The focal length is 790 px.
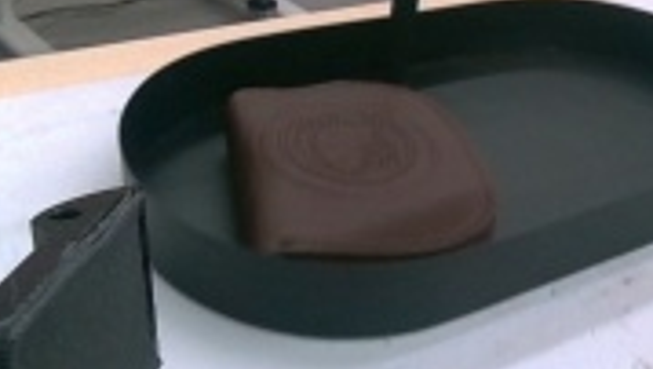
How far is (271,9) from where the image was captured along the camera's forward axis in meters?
1.305

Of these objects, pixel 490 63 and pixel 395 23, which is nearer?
pixel 395 23

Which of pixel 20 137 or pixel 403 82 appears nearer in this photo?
pixel 20 137

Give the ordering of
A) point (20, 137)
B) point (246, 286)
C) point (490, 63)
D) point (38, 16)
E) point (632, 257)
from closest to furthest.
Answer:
1. point (246, 286)
2. point (632, 257)
3. point (20, 137)
4. point (490, 63)
5. point (38, 16)

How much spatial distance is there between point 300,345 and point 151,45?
249mm

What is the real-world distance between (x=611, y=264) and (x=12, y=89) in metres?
0.261

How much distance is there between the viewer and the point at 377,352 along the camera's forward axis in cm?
24.0

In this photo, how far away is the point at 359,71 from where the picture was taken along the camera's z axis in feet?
1.218

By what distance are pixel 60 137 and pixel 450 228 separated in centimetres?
16.9

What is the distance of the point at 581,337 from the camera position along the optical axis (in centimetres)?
25.1

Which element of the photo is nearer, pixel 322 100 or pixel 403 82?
pixel 322 100

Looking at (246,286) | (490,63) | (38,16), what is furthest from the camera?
(38,16)

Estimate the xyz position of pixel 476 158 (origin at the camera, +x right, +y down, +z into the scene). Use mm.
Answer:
(53, -9, 280)

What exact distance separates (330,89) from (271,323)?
0.108 meters

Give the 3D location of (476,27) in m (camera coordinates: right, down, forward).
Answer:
(0.075, -0.078, 0.399)

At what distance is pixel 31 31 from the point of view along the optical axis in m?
1.710

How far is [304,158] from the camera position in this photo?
271 millimetres

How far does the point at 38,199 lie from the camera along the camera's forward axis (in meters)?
0.292

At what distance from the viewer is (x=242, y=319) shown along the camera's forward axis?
0.806 ft

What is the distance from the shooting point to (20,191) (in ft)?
0.967

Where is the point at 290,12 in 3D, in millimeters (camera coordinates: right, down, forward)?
(-83, -400, 1892)

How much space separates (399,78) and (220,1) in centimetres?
176.3

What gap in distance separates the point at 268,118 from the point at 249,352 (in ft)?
0.300
